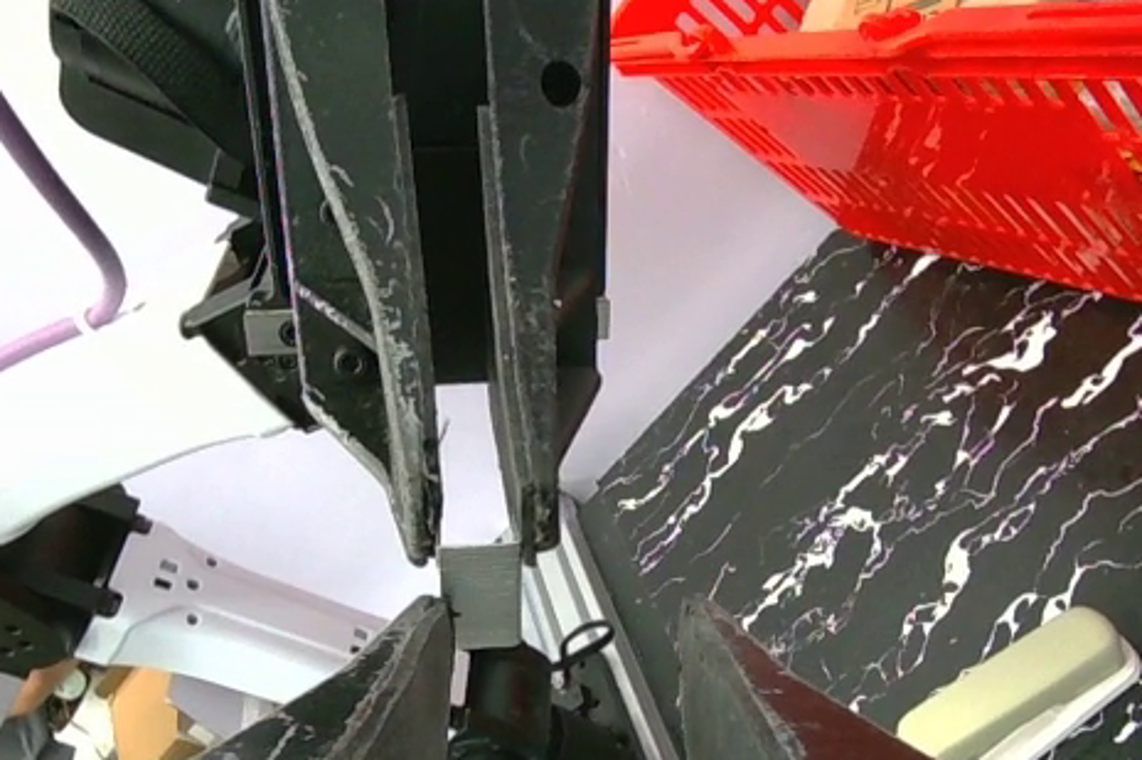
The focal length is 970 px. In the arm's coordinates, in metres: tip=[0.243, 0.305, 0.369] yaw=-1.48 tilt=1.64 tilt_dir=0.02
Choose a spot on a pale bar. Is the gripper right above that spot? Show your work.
Pale bar: pixel (1027, 687)
Spot straight below the gripper: (569, 620)
Error right in the image ~ -0.025 m (measured in the arm's xy plane; from this camera angle, the point appears right of the landing spot)
Error up in the image ~ 0.146 m (measured in the arm's xy plane; from this camera angle, the point appears below the landing spot)
Image right, in the arm's axes = (cos(yaw), sin(yaw)) = (cos(-1.48), sin(-1.48)) = (0.091, -0.996)
Image up, in the arm's axes = (-sin(yaw), cos(yaw)) = (0.996, 0.091)
Move = error right * image right + error up * image up = -0.025 * (0.091, -0.996) + 0.146 * (0.996, 0.091) = (0.143, 0.038) m
New position = tip + move = (0.243, 0.305) + (0.143, 0.038) = (0.386, 0.343) m
Length of the move = sqrt(0.143**2 + 0.038**2) = 0.148 m
Lined up (within 0.02 m)? 0.148 >= 0.02, so no
